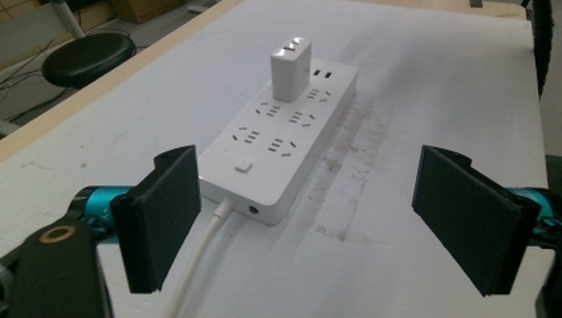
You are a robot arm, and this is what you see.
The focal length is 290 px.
Prompt: Which is closest to the camera between the white power strip at (285, 142) and the spot at (347, 20)?
Response: the white power strip at (285, 142)

Prompt: The white power strip at (285, 142) is how far from the white charger block at (289, 66), in meters?
Response: 0.073 metres

Prompt: Estimate how far from the lens the spot at (159, 213) is. Measure in meters.
Response: 0.076 metres

Prompt: Need depth of the spot at (333, 237) from the camera. Measure in meters.
Response: 0.226 metres

Prompt: Please report the distance between the lens and the white charger block at (289, 66). Measure in meters.
Response: 0.272 metres

